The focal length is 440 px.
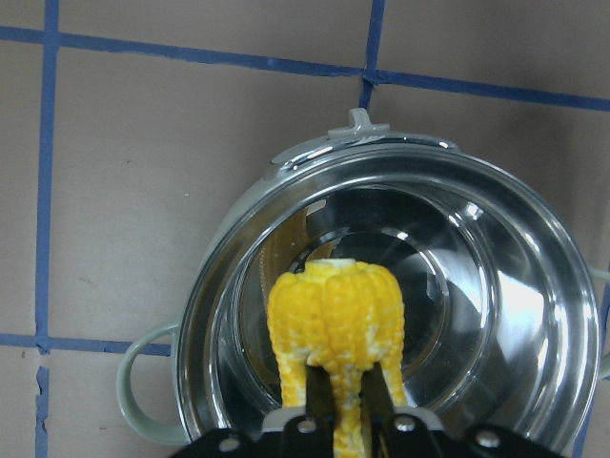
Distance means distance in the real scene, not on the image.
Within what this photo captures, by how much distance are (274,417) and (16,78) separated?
0.342m

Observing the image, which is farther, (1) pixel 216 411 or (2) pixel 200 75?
(2) pixel 200 75

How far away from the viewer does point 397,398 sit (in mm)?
155

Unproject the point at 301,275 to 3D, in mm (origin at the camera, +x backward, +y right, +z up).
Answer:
(-168, -2, -17)

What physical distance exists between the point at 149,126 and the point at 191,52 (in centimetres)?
6.5

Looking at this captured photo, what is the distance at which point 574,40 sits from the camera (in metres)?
0.363

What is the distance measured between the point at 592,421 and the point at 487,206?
0.298 m

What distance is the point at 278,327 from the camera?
0.161m

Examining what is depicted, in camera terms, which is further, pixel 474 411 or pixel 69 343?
pixel 69 343

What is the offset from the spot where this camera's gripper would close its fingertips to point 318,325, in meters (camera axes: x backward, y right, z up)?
(0.006, -0.009, 0.024)

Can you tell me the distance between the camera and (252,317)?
323mm

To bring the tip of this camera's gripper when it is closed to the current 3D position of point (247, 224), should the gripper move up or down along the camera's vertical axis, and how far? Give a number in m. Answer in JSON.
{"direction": "up", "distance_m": 0.061}

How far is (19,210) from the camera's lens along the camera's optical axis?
0.347m

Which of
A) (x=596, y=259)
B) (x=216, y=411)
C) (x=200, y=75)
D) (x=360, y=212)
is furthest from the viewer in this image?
(x=596, y=259)

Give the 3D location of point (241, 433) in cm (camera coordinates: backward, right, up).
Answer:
(-10.9, -1.6, -5.0)

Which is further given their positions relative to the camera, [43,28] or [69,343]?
[69,343]

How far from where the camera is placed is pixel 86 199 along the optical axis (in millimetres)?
350

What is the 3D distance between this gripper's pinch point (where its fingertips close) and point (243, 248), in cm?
10.1

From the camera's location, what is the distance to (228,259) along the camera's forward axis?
0.233 metres

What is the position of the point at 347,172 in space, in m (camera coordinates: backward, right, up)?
(-0.236, 0.021, 0.031)

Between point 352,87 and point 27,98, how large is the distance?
9.87 inches

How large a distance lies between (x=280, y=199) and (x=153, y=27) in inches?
7.95

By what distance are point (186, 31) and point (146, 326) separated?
0.782 ft

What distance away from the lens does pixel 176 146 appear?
1.147ft

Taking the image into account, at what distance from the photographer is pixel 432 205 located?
1.036ft

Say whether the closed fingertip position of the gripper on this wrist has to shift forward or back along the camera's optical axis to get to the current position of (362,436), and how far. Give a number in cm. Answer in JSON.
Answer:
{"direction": "back", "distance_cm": 1.9}

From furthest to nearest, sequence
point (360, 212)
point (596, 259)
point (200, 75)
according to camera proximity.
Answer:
point (596, 259), point (200, 75), point (360, 212)
